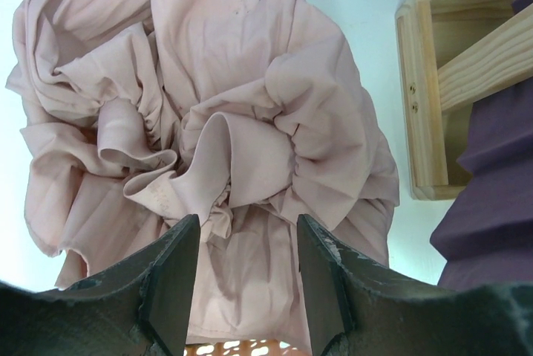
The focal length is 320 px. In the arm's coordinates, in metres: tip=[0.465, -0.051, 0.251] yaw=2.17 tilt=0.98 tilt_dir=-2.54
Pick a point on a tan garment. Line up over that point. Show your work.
Tan garment: pixel (145, 74)
Going straight down, the gripper lands at: (249, 216)
Gap right in the picture ≈ -0.067 m
Gap up in the picture ≈ 0.095 m
Picture right, in the arm's axes = (cos(yaw), sin(yaw)) = (cos(2.17), sin(2.17)) = (-0.564, 0.826)
Picture up, in the arm's axes = (-sin(yaw), cos(yaw)) = (-0.826, -0.564)
Move = gap right * picture right + gap up * picture up = -0.067 * (-0.564, 0.826) + 0.095 * (-0.826, -0.564) = (-0.041, -0.109) m
Target = tip + move = (0.465, -0.051) + (-0.041, -0.109) = (0.424, -0.160) m
Length of the move = sqrt((-0.041)^2 + (-0.109)^2) = 0.116 m
Lined up already (within 0.02 m)? 0.116 >= 0.02, so no
